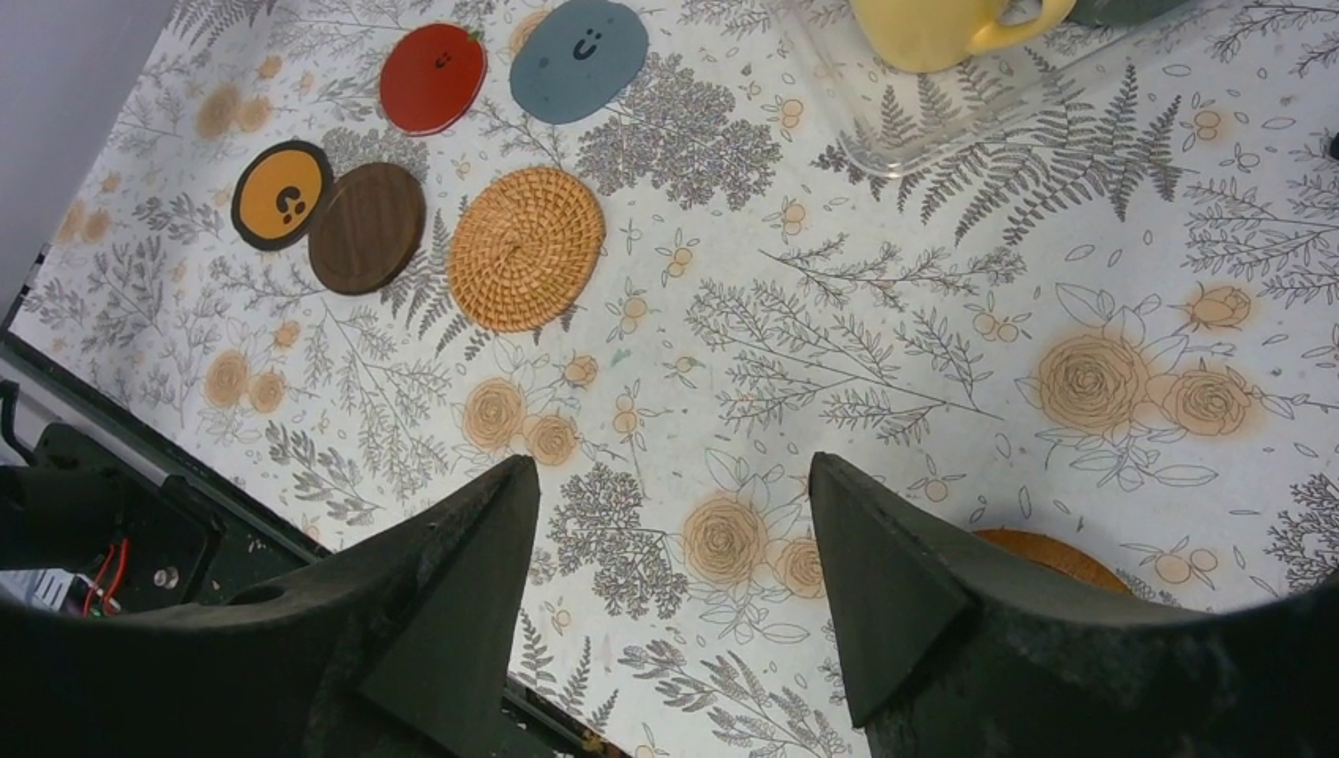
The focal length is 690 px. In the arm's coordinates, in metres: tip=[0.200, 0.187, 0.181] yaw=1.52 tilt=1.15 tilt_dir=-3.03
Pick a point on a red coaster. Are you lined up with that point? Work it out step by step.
Red coaster: at (435, 70)
Where the gripper would land if it went straight down: (811, 515)
Offset right in the picture ≈ -0.228 m
Offset up in the picture ≈ 0.292 m
Picture right, in the arm's axes = (cos(yaw), sin(yaw)) = (cos(1.52), sin(1.52)) = (0.051, 0.999)
Picture up, in the arm's axes = (-sin(yaw), cos(yaw)) = (-0.999, 0.051)
Move = offset right * picture right + offset up * picture up = -0.228 * (0.051, 0.999) + 0.292 * (-0.999, 0.051) = (-0.303, -0.213) m
New position = tip + move = (0.200, 0.187) + (-0.303, -0.213) = (-0.103, -0.026) m
Distance to move = sqrt((-0.303)^2 + (-0.213)^2) = 0.370 m
Lined up (within 0.02 m)? 0.370 >= 0.02, so no
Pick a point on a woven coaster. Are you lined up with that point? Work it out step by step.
Woven coaster: at (528, 237)
Where the gripper would land if it went straight down: (811, 515)
Offset right in the picture ≈ -0.149 m
Offset up in the picture ≈ 0.158 m
Picture right, in the arm's axes = (cos(yaw), sin(yaw)) = (cos(1.52), sin(1.52)) = (0.051, 0.999)
Picture up, in the arm's axes = (-sin(yaw), cos(yaw)) = (-0.999, 0.051)
Move = offset right * picture right + offset up * picture up = -0.149 * (0.051, 0.999) + 0.158 * (-0.999, 0.051) = (-0.165, -0.141) m
New position = tip + move = (0.200, 0.187) + (-0.165, -0.141) = (0.035, 0.046) m
Distance to move = sqrt((-0.165)^2 + (-0.141)^2) = 0.217 m
Lined up (within 0.02 m)? 0.217 >= 0.02, so no
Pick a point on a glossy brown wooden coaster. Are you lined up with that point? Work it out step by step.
Glossy brown wooden coaster: at (365, 236)
Where the gripper would land if it went straight down: (811, 515)
Offset right in the picture ≈ -0.268 m
Offset up in the picture ≈ 0.179 m
Picture right, in the arm's axes = (cos(yaw), sin(yaw)) = (cos(1.52), sin(1.52)) = (0.051, 0.999)
Picture up, in the arm's axes = (-sin(yaw), cos(yaw)) = (-0.999, 0.051)
Move = offset right * picture right + offset up * picture up = -0.268 * (0.051, 0.999) + 0.179 * (-0.999, 0.051) = (-0.192, -0.259) m
New position = tip + move = (0.200, 0.187) + (-0.192, -0.259) = (0.008, -0.072) m
Distance to move = sqrt((-0.192)^2 + (-0.259)^2) = 0.322 m
Lined up (within 0.02 m)? 0.322 >= 0.02, so no
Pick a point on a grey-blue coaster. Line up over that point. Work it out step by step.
Grey-blue coaster: at (578, 62)
Where the gripper would land if it went straight down: (811, 515)
Offset right in the picture ≈ -0.124 m
Offset up in the picture ≈ 0.270 m
Picture right, in the arm's axes = (cos(yaw), sin(yaw)) = (cos(1.52), sin(1.52)) = (0.051, 0.999)
Picture up, in the arm's axes = (-sin(yaw), cos(yaw)) = (-0.999, 0.051)
Move = offset right * picture right + offset up * picture up = -0.124 * (0.051, 0.999) + 0.270 * (-0.999, 0.051) = (-0.276, -0.110) m
New position = tip + move = (0.200, 0.187) + (-0.276, -0.110) = (-0.076, 0.077) m
Distance to move = sqrt((-0.276)^2 + (-0.110)^2) = 0.297 m
Lined up before moving (within 0.02 m)? 0.297 >= 0.02, so no
